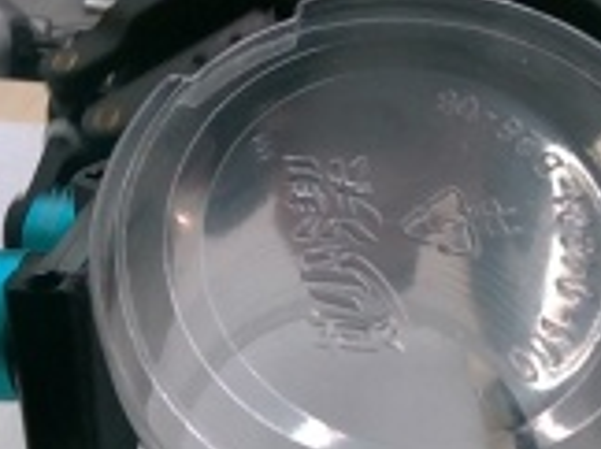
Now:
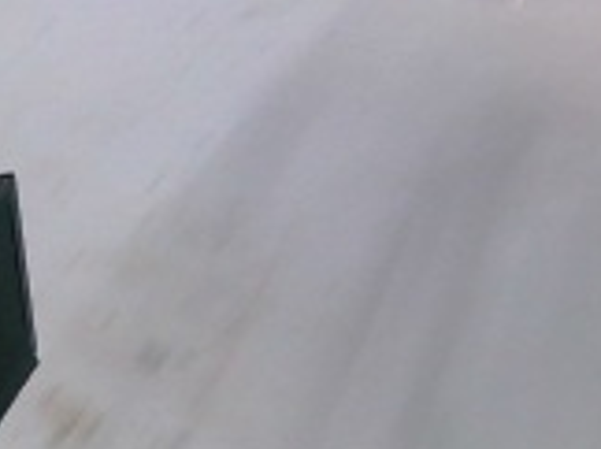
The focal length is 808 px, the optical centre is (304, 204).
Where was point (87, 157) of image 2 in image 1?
out of view
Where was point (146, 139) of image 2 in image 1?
out of view
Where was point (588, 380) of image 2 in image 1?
out of view
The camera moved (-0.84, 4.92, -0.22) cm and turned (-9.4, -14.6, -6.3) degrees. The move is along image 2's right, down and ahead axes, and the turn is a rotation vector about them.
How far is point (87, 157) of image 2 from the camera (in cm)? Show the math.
Match in image 1: out of view, so can't triangulate
Estimated depth ~ 31.8 cm
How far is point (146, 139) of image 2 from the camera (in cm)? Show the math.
Match in image 1: out of view, so can't triangulate
Estimated depth ~ 32.9 cm
